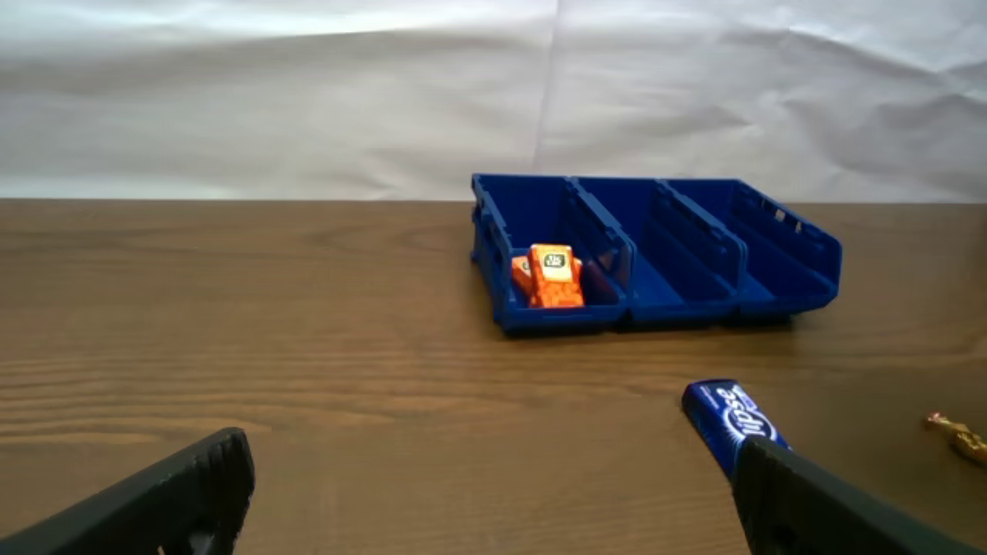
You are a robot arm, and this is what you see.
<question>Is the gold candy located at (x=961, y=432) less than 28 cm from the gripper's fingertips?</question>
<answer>No</answer>
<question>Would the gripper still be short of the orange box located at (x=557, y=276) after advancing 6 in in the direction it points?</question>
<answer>Yes</answer>
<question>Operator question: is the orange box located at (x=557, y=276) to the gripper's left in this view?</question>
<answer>No</answer>
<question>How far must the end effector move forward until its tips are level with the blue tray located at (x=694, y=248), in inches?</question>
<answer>14.1 in along the approach axis.</answer>
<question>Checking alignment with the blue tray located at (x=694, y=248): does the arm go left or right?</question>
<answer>Hmm, right.</answer>
